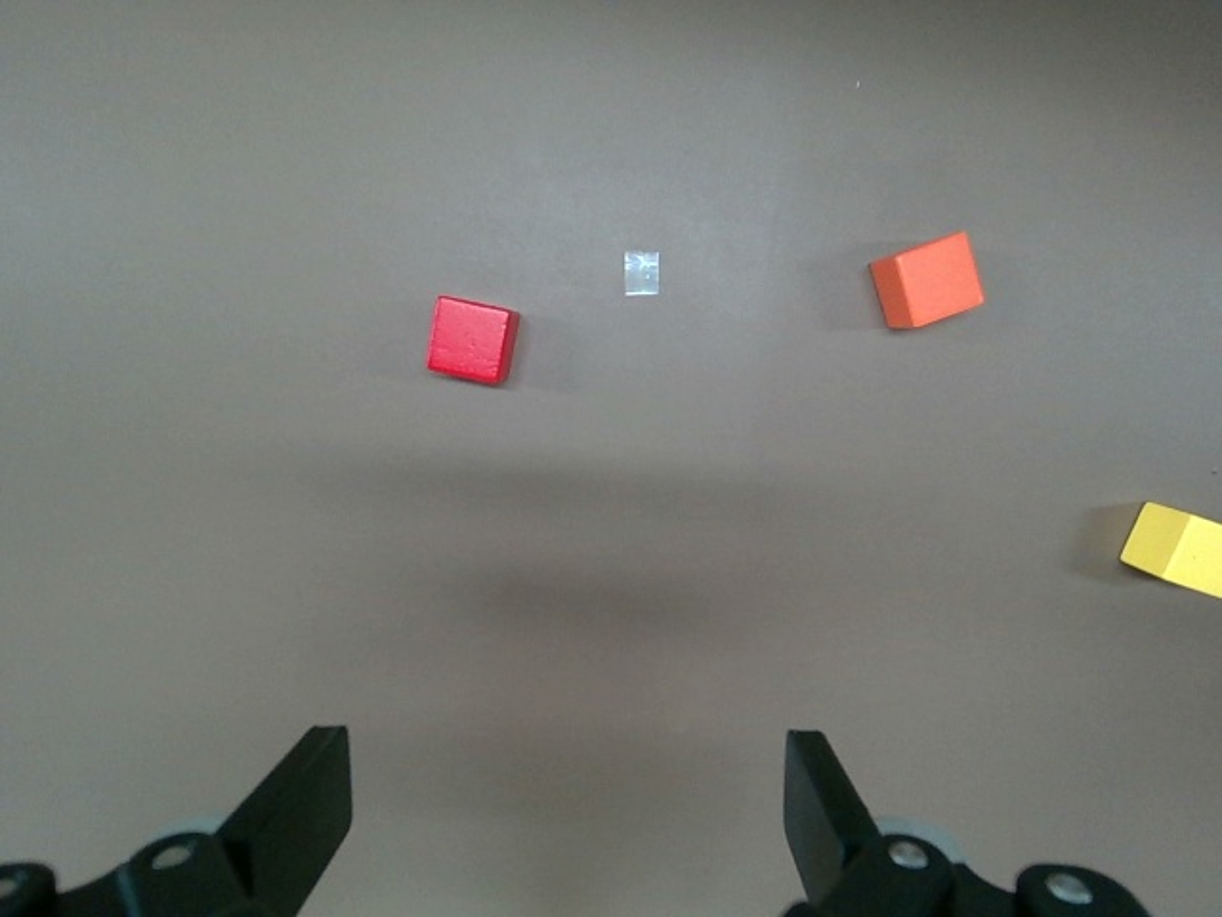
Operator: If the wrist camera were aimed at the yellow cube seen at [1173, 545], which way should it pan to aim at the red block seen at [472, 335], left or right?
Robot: Left
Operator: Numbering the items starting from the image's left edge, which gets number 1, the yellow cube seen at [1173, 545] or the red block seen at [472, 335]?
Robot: The red block
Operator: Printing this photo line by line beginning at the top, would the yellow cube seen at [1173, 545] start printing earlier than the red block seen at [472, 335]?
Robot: No
